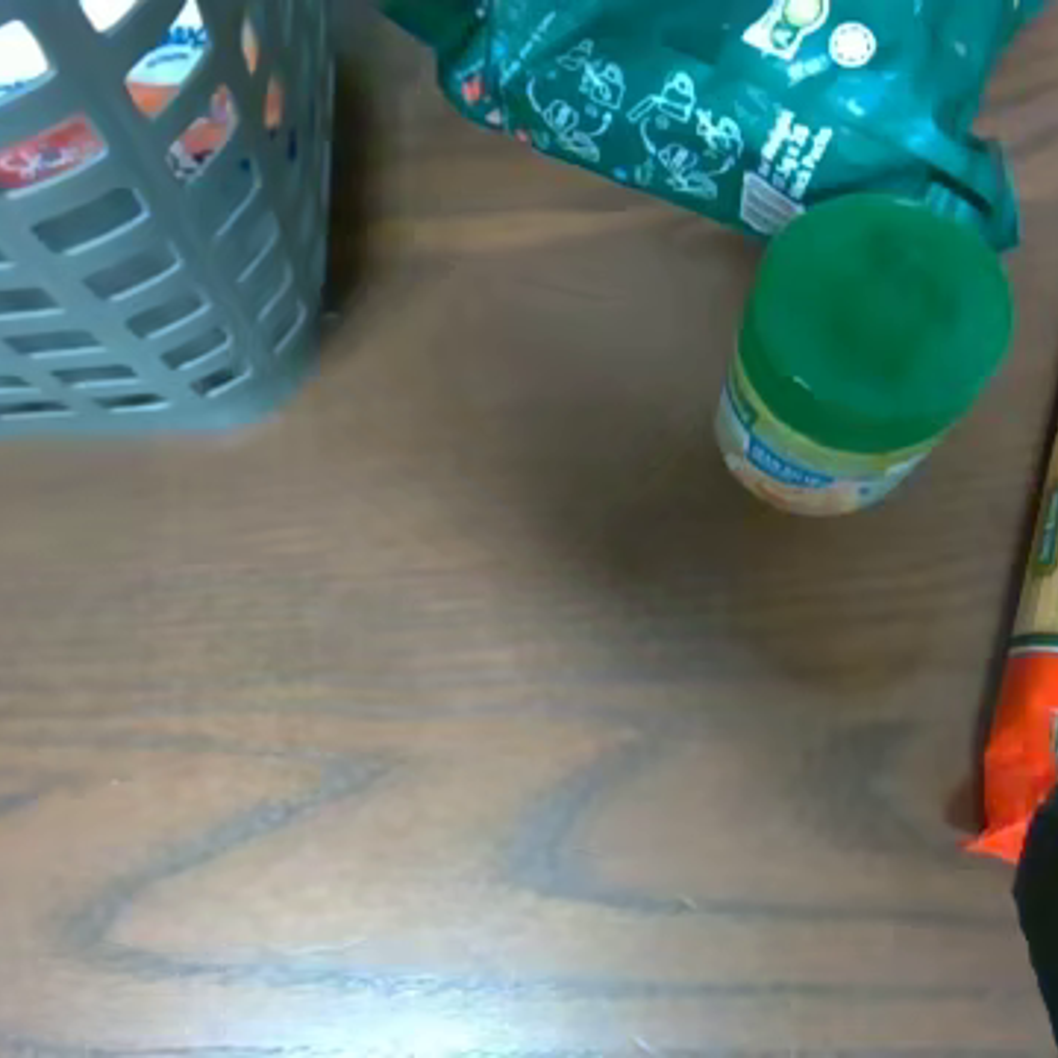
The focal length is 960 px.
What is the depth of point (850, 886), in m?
0.277
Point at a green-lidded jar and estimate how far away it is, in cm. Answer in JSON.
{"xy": [877, 318], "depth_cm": 24.2}
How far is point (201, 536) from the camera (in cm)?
32.8
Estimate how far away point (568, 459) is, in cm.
32.5
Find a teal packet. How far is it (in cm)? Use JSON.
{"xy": [753, 107], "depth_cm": 28.5}
